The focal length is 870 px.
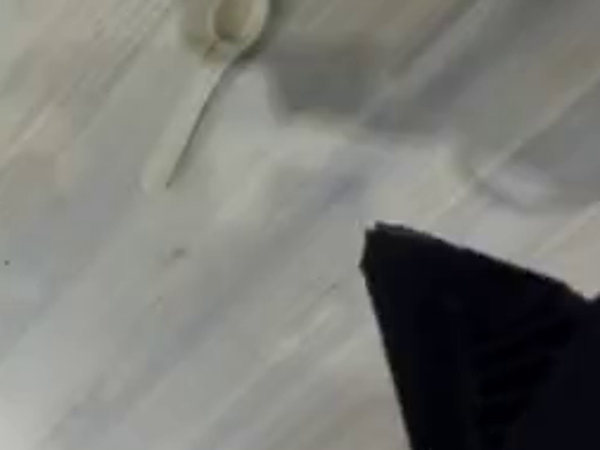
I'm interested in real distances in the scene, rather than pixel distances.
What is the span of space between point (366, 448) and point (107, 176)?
186mm

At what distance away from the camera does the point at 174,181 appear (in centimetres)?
40.8

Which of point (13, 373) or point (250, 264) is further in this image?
point (13, 373)

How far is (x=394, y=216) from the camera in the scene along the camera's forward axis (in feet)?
1.304

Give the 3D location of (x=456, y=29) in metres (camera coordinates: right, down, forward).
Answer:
(0.062, -0.080, 0.363)

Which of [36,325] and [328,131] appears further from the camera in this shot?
[36,325]

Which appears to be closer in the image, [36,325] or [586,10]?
[586,10]

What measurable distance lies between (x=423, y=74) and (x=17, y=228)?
8.45 inches

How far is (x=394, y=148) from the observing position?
38.5 centimetres

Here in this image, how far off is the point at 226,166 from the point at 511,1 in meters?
0.139

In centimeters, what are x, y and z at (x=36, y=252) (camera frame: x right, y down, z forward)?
(-13.6, 1.5, 43.6)

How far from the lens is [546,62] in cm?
36.3

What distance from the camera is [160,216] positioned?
0.417 meters

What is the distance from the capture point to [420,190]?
39.1 cm

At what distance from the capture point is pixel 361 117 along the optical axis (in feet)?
1.255

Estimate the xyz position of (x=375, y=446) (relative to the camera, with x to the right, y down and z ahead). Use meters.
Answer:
(0.036, 0.109, 0.445)

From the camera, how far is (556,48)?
1.182ft

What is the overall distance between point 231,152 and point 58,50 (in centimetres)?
9.5

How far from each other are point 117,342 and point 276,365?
3.30 inches

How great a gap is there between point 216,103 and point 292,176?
48 millimetres

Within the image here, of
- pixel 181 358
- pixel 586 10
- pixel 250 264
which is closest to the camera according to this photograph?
pixel 586 10

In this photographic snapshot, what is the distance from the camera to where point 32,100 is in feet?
1.327

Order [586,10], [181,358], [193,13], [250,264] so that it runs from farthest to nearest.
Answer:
[181,358] → [250,264] → [193,13] → [586,10]
